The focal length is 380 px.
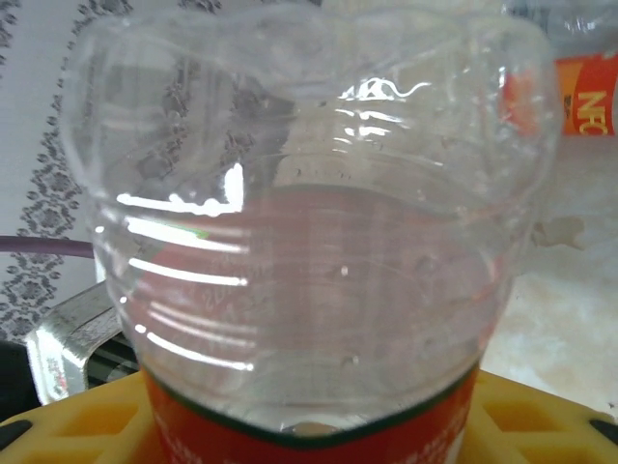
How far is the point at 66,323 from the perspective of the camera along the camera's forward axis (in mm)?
119

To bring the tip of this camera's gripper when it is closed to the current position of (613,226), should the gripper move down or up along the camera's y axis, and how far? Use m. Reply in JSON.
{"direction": "up", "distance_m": 0.042}

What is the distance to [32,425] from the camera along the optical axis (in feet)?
0.206

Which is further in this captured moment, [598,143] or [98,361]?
[598,143]

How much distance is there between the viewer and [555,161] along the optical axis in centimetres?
32.3

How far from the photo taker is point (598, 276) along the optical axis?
28.1 cm

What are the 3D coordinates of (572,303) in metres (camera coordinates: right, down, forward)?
(0.204, 0.052, 0.291)

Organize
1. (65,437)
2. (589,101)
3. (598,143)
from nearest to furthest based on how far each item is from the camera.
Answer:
(65,437), (589,101), (598,143)

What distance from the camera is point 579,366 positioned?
0.278 meters

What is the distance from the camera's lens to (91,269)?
0.624 m

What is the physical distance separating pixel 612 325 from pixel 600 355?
0.077ft

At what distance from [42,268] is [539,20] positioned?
2.357ft

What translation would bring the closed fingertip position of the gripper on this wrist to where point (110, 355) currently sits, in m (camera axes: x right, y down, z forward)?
(-0.066, 0.004, 0.030)

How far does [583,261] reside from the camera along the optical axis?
29.1 cm

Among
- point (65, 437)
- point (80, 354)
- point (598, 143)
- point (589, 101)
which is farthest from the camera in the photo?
point (598, 143)

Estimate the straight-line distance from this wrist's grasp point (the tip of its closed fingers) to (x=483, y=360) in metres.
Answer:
0.296

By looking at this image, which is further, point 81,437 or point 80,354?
point 80,354

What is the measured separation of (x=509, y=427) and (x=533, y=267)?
29.2 centimetres

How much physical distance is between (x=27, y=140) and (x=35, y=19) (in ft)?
0.577

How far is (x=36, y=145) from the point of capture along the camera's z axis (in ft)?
1.881

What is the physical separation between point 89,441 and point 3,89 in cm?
67.5

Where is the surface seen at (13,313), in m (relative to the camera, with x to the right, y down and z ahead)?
(-0.445, 0.116, 0.564)

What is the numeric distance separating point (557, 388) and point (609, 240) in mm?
118

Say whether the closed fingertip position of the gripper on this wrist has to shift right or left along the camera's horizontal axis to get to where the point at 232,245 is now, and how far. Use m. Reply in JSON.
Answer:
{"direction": "left", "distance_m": 0.034}

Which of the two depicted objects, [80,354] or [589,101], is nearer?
[80,354]

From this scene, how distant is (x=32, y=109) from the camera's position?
565mm

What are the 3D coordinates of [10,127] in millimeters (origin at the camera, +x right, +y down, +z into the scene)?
(-440, -160, 552)
